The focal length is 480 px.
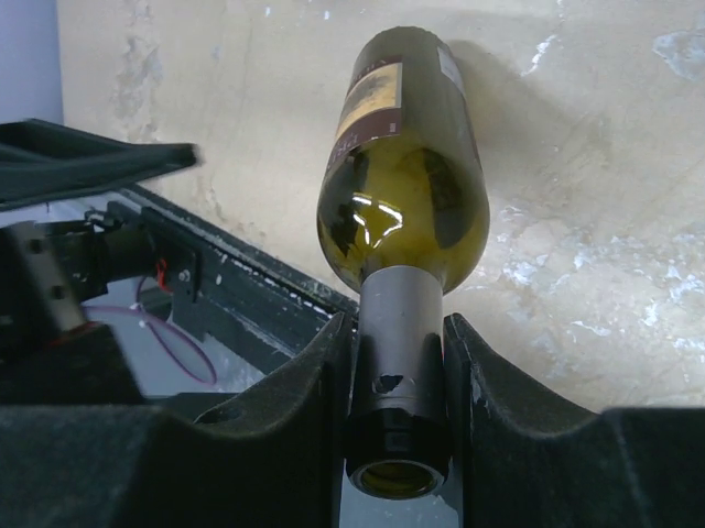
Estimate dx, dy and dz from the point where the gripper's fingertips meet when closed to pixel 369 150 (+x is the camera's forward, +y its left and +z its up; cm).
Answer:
(3.8, 0.8, 6.2)

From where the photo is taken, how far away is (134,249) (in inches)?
23.75

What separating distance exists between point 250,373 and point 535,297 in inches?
13.93

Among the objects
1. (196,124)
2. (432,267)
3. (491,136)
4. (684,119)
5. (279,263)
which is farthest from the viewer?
(196,124)

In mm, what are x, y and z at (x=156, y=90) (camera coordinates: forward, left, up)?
(580, 224, 200)

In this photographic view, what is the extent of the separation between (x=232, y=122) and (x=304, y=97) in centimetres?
10.5

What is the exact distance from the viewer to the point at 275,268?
0.51m

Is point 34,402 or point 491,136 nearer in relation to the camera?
point 34,402

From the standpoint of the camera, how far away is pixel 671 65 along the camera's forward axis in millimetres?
252

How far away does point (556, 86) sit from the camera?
0.29 m

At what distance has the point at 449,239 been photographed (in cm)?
17.5

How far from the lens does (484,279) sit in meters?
0.35

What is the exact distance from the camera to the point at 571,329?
0.32m

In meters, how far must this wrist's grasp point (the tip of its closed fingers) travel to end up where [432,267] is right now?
0.03

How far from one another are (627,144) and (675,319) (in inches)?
4.43

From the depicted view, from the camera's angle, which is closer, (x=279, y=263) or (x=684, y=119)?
(x=684, y=119)

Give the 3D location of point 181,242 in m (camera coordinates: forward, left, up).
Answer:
(0.590, 0.200, 0.025)

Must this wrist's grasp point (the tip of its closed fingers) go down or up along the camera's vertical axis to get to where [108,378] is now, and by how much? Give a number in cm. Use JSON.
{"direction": "down", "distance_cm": 3.2}

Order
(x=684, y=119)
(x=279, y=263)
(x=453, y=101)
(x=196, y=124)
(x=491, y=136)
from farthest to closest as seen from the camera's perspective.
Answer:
(x=196, y=124)
(x=279, y=263)
(x=491, y=136)
(x=684, y=119)
(x=453, y=101)

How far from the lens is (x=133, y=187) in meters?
0.66

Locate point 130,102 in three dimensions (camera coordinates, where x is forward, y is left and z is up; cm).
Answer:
(62.3, 27.2, 19.9)

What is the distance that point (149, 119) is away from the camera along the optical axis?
60.2 centimetres

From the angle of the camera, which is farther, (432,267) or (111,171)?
(432,267)

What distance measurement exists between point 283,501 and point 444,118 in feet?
0.58

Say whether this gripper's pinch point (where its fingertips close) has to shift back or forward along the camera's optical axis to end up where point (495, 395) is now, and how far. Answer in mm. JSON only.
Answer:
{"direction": "back", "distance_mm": 69}

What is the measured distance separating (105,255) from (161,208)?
0.290ft

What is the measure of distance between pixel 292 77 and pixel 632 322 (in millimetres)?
346
